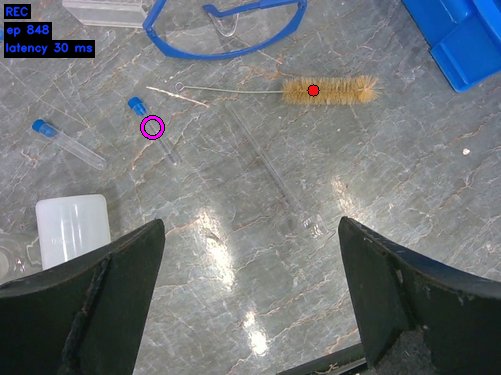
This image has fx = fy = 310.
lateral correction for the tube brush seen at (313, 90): Right
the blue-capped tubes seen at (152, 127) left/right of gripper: Left
